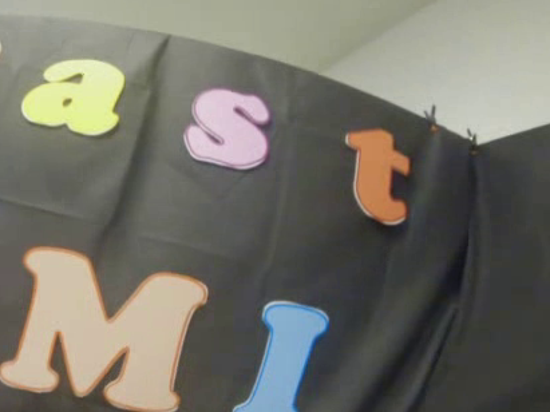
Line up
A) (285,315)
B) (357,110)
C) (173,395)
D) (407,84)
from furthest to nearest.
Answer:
(407,84) > (357,110) > (285,315) > (173,395)

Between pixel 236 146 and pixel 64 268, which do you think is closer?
pixel 64 268

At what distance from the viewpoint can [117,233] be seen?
0.845 meters

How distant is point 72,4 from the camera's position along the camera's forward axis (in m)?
1.890

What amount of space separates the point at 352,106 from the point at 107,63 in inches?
26.32

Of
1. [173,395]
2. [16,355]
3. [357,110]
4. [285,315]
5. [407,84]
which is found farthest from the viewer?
[407,84]

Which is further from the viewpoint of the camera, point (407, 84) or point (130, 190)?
point (407, 84)

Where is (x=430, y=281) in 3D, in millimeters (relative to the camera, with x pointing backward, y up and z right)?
(-1106, -196, 434)

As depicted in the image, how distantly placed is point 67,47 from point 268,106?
53.0 cm

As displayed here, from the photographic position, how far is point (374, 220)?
111.0 centimetres

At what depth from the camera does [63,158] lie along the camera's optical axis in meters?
0.841

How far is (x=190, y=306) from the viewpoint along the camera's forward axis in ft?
2.803

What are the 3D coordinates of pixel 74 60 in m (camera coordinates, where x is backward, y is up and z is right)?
(-0.940, 0.430, -0.448)

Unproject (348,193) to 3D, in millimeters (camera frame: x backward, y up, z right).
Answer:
(-1099, 41, 191)

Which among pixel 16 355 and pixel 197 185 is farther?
pixel 197 185

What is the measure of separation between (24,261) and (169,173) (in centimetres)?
38.2

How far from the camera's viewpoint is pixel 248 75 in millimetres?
1114

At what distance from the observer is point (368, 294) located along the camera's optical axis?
1.044 m

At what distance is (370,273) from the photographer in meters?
1.061

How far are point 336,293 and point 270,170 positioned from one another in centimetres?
35.5

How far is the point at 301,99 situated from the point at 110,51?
0.509 metres

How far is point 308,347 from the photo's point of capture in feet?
3.086

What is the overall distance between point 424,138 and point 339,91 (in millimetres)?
315
